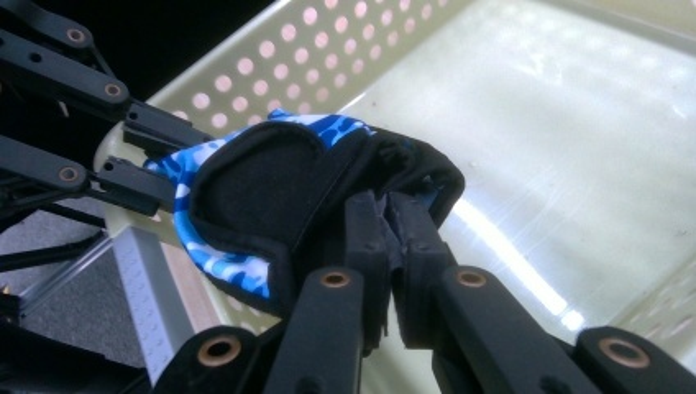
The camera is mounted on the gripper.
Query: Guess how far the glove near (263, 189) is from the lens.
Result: The depth of the glove near (263, 189) is 4.2 inches.
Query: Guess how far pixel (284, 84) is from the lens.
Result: The depth of pixel (284, 84) is 8.3 inches.
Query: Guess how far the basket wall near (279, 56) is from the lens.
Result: The depth of the basket wall near (279, 56) is 7.8 inches.
